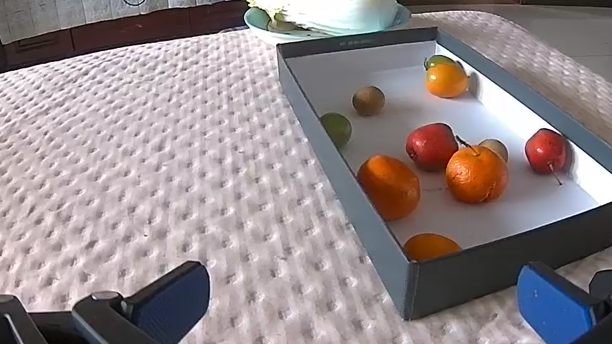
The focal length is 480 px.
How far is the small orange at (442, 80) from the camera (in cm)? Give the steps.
Actual span: about 3.9 cm
Opposite edges: (425, 80), (468, 80)
Span in the image = 468 - 425 = 43 px
Distance = focal length * actual span / span in the image = 480 * 3.9 / 43 = 43.5 cm
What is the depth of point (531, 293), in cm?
12.6
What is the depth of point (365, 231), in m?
0.26
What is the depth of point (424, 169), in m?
0.33
